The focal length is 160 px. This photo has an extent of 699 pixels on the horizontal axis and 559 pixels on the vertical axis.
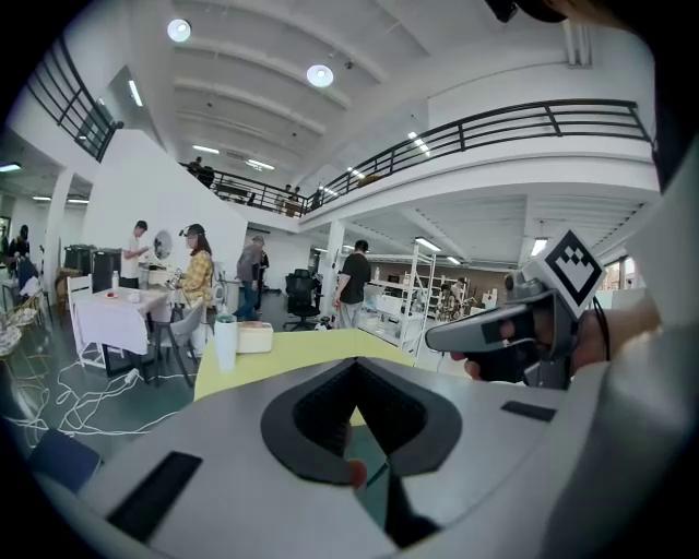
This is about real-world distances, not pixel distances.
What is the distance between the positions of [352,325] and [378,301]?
55.2 cm

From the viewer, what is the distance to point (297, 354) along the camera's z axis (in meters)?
0.86

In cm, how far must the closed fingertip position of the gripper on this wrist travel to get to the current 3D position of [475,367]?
13.3

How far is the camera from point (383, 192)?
8.367 ft

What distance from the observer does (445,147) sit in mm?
2038

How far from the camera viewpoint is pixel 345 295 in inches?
85.58

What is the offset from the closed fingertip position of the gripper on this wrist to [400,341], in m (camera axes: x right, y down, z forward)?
(0.666, 0.860, 2.041)

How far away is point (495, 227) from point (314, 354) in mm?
3963

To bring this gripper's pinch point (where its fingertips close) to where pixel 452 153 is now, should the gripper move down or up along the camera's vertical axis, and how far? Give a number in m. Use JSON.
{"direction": "up", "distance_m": 1.811}

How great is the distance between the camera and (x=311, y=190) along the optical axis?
803.0 centimetres

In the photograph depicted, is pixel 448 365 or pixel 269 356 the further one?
pixel 448 365

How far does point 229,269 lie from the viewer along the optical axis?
3.04 meters

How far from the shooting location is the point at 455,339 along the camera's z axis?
13.4cm

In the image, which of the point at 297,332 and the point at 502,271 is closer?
the point at 297,332

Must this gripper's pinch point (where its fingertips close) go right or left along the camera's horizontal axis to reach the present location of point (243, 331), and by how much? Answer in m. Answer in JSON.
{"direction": "left", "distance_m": 0.548}

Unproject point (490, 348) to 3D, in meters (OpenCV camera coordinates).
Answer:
(0.119, 0.063, 0.109)

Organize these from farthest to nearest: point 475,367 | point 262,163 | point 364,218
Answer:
point 262,163 > point 364,218 > point 475,367

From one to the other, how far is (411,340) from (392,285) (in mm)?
917

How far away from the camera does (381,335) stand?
96.11 inches

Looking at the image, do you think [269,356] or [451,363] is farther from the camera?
[451,363]

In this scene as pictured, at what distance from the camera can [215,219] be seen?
108.16 inches

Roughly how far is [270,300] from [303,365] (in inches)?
189.80

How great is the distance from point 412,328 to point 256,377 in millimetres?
2319

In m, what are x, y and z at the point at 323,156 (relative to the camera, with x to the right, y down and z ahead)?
(-0.949, -4.061, 4.876)

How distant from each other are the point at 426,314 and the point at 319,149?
6.50 metres

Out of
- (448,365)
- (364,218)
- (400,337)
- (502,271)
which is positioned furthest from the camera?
(502,271)

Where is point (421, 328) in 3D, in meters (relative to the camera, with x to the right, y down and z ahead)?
(1.141, 0.867, 2.533)
